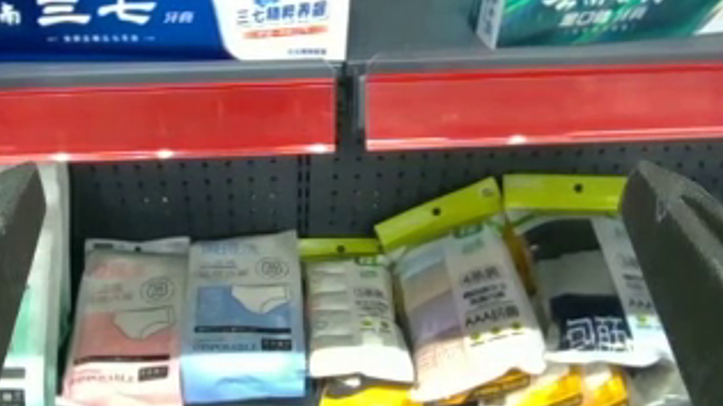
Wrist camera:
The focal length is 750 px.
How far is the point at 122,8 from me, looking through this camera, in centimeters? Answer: Roughly 37.9 centimeters.
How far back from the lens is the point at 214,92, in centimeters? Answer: 39.7 centimeters from the camera.
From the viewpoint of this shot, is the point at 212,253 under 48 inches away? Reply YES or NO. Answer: YES
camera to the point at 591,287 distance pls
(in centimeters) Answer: 81.2 centimeters, roughly.
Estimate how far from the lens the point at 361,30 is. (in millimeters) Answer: Maybe 439 millimeters.
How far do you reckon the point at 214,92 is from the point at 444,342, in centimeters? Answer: Around 46.2 centimeters, point to point.
